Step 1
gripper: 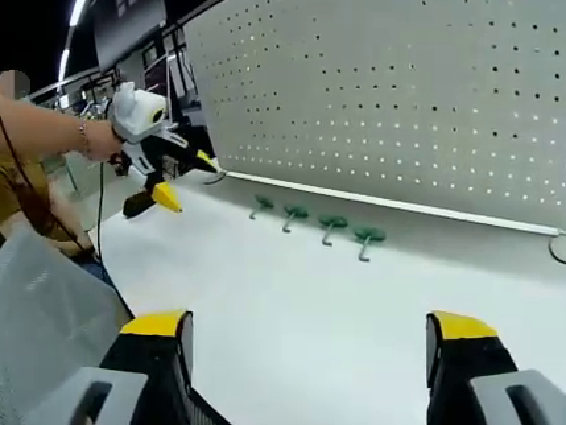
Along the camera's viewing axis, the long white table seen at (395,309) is 249 mm out.
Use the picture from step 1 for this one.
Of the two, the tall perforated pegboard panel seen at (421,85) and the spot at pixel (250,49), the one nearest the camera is the tall perforated pegboard panel seen at (421,85).
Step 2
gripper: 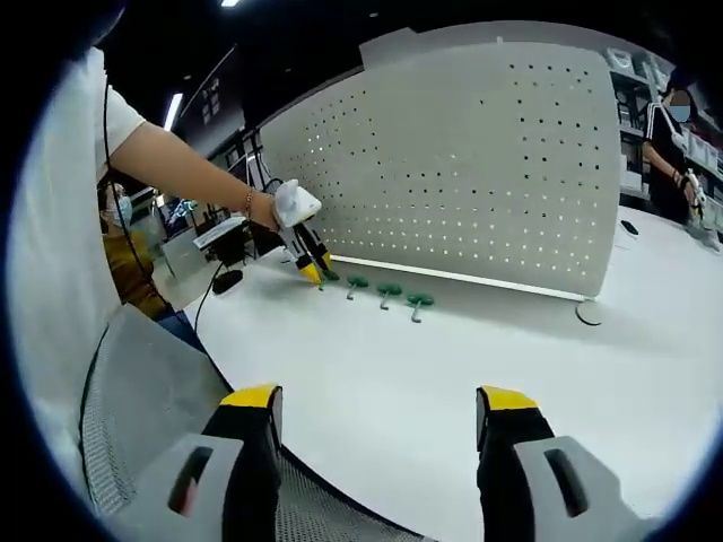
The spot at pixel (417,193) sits 358 mm from the camera.
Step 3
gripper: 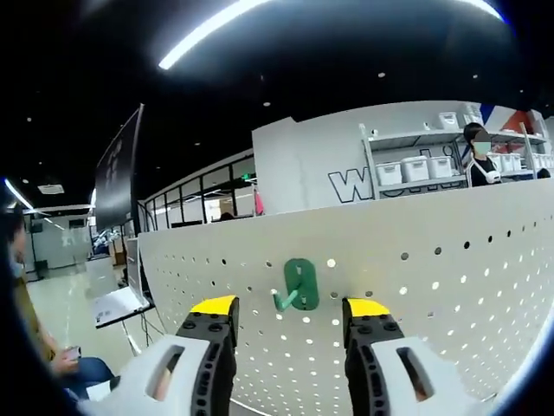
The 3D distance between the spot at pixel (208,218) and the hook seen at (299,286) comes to 4503 mm.
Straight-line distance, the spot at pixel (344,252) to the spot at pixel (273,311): 83 mm.
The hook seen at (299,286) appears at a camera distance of 133 mm.
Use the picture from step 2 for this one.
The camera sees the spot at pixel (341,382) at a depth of 259 mm.
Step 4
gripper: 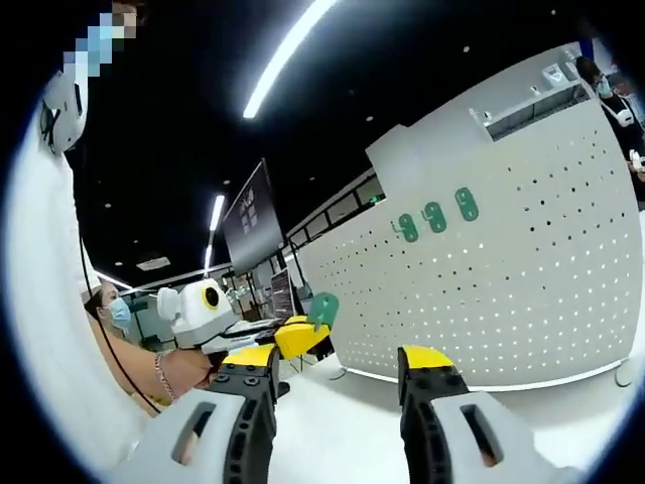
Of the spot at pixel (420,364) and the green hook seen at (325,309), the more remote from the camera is the green hook seen at (325,309).
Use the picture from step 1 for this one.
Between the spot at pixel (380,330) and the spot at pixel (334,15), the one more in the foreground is the spot at pixel (380,330).
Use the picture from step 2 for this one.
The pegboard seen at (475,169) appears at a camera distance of 286 mm.
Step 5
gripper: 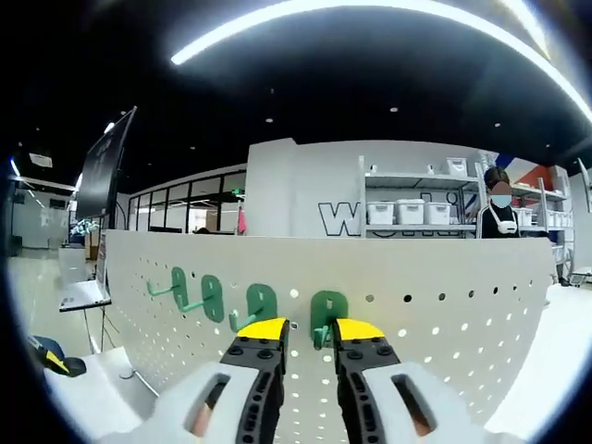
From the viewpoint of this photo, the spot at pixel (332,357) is 122 mm away.
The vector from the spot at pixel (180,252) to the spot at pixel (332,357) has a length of 168 mm.
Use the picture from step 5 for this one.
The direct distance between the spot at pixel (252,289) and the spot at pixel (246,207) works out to 2805 mm.
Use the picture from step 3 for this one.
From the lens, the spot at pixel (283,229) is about 136 mm away.
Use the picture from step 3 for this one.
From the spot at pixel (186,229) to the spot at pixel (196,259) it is 37 mm.
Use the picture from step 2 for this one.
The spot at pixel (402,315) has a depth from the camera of 345 mm.
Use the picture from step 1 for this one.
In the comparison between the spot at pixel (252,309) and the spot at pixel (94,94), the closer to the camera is the spot at pixel (252,309).
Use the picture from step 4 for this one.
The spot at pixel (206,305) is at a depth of 196 mm.
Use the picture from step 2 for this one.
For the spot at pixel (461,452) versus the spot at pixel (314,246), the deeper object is the spot at pixel (314,246).
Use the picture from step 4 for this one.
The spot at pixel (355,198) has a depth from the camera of 4133 mm.
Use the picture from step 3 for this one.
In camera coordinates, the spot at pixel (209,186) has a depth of 4123 mm.
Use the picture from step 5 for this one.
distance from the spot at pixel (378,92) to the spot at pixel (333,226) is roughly 1827 mm
